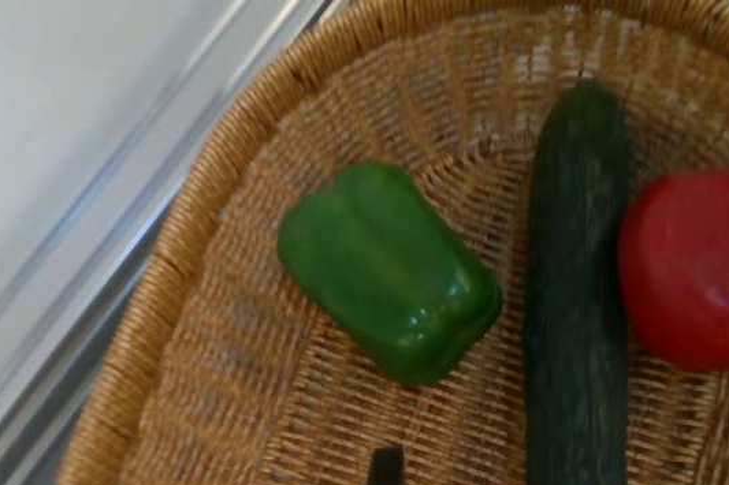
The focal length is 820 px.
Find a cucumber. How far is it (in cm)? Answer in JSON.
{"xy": [577, 342], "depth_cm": 30.1}
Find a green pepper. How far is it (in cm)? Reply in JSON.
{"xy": [389, 272], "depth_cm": 30.7}
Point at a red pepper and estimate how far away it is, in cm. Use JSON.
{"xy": [717, 267], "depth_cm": 28.0}
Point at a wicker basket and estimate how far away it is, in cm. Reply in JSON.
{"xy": [199, 383], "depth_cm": 34.3}
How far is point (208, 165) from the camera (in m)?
0.33
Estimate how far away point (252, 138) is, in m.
0.34
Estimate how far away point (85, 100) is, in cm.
45.4
